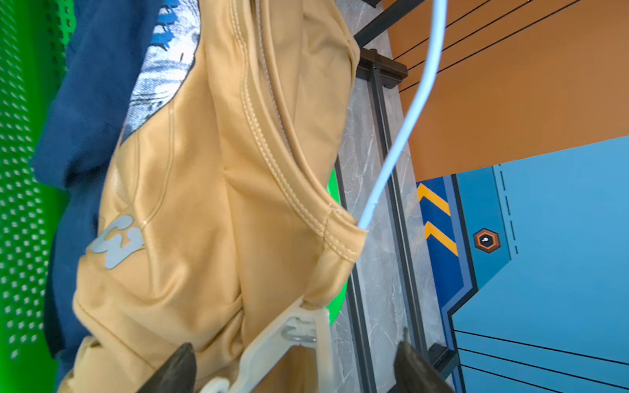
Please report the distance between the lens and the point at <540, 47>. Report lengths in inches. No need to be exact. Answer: approx. 19 in
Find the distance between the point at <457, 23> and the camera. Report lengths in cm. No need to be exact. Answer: approx. 55 cm
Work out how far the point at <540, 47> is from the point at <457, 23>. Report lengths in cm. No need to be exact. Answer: approx. 15 cm
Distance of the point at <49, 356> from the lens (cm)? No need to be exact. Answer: approx. 15 cm
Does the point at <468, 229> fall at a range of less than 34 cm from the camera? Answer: no
